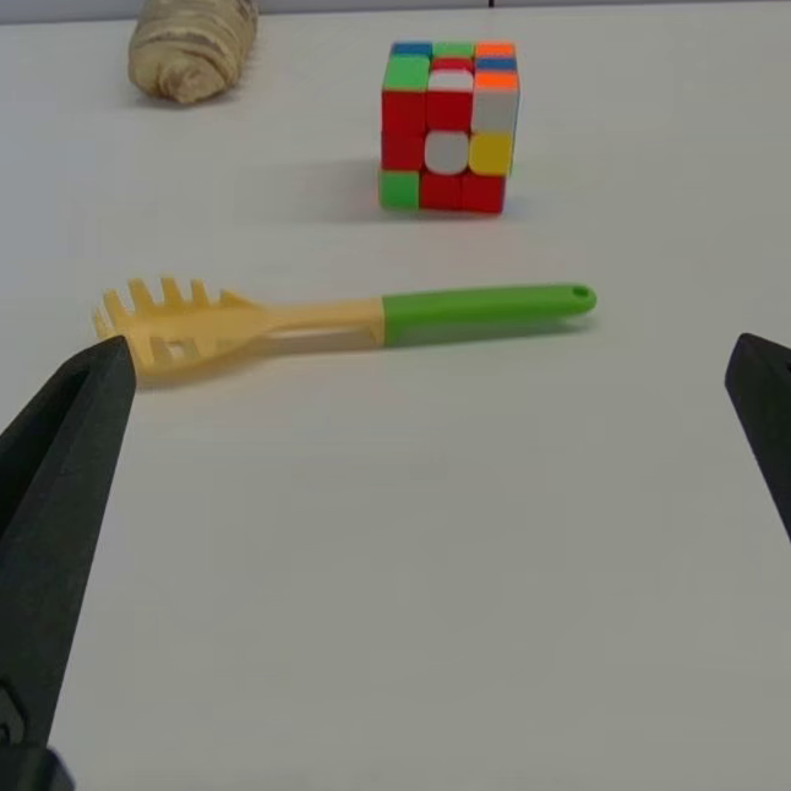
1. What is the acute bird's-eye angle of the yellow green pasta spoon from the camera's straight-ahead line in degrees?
around 90 degrees
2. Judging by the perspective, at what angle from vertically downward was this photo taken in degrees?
around 48 degrees
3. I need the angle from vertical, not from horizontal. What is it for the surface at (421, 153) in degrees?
around 3 degrees
